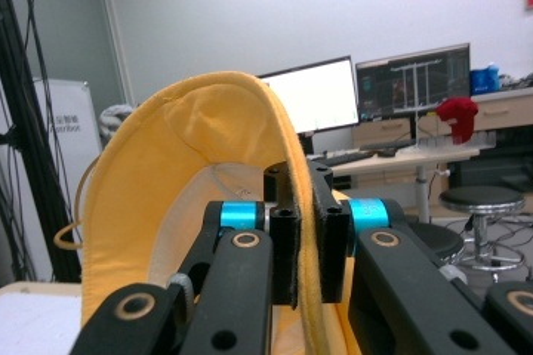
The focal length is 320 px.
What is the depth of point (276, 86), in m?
1.776
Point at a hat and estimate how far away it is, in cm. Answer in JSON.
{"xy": [456, 111], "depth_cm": 136.3}
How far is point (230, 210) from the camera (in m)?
0.087
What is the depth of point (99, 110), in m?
3.266
